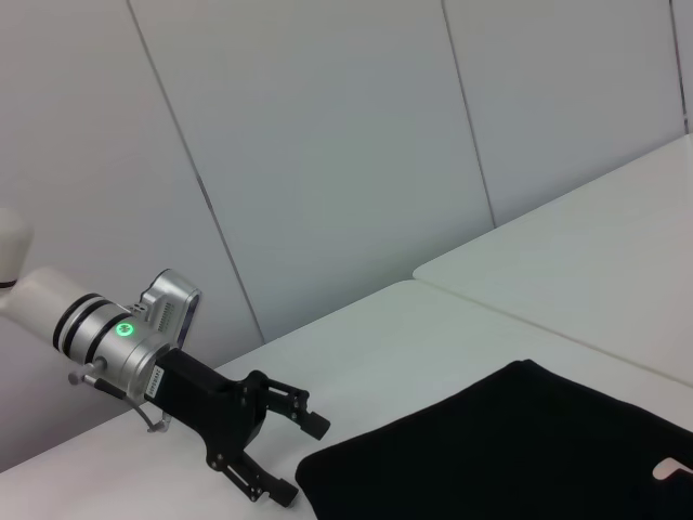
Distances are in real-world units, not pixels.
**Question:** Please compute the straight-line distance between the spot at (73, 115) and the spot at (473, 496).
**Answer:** 596 mm.

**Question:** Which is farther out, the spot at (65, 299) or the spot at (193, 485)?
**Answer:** The spot at (193, 485).

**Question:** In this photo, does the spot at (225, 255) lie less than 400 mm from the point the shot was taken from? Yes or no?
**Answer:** No.

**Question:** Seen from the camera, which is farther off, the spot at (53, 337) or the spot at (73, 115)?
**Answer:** The spot at (73, 115).

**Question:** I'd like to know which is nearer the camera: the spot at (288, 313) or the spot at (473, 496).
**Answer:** The spot at (473, 496).

